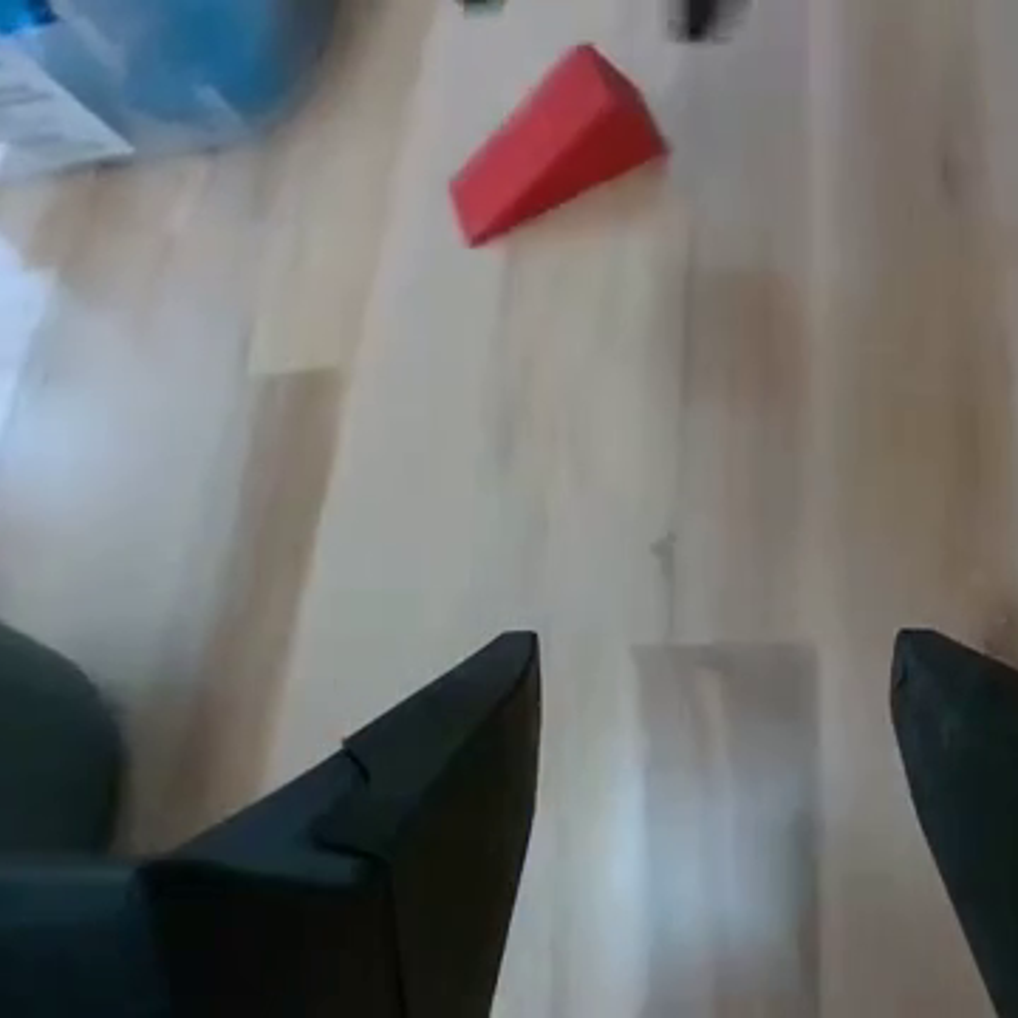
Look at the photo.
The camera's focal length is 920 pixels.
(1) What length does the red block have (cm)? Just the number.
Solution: 6.1
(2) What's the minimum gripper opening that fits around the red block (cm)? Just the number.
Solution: 3.0
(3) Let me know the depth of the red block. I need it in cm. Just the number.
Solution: 25.1
